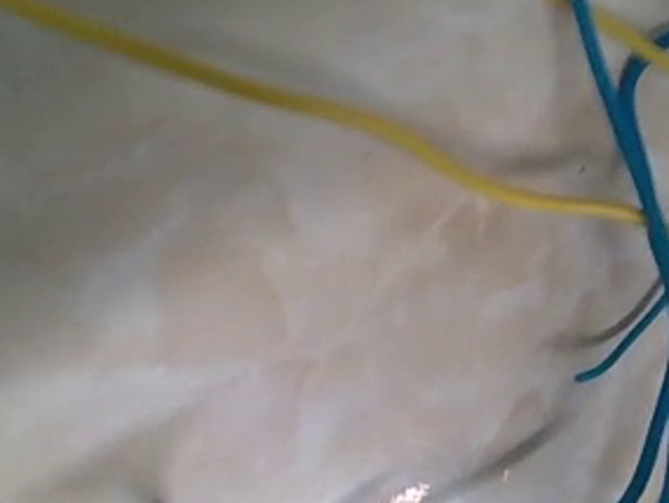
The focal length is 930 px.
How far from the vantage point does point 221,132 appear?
15.5 cm

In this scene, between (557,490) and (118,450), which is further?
(557,490)

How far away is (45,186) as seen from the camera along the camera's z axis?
143 mm

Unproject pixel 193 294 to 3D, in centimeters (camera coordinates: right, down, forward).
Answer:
(-2.4, 0.7, 15.4)

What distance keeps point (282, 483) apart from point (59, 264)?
54 millimetres

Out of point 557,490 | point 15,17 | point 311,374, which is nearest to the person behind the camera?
point 15,17

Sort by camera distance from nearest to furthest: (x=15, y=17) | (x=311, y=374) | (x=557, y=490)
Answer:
(x=15, y=17), (x=311, y=374), (x=557, y=490)

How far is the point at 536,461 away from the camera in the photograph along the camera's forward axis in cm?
18.4

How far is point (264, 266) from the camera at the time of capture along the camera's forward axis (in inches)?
6.25

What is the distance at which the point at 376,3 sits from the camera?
166 mm

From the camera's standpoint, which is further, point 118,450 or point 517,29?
point 517,29

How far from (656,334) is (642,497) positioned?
3.5 cm

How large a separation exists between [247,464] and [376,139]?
6.2 cm

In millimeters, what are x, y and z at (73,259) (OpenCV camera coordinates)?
(-41, 1, 146)

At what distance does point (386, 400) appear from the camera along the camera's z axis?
0.169m

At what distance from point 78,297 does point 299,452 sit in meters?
0.048

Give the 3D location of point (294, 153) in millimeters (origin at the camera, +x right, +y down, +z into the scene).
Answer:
(-7, -17, 160)

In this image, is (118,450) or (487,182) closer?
(118,450)

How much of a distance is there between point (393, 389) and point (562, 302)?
0.041 meters

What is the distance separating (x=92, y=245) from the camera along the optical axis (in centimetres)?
14.7

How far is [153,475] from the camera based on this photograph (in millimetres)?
152

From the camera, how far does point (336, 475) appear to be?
0.166 metres

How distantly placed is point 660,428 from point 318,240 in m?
0.088
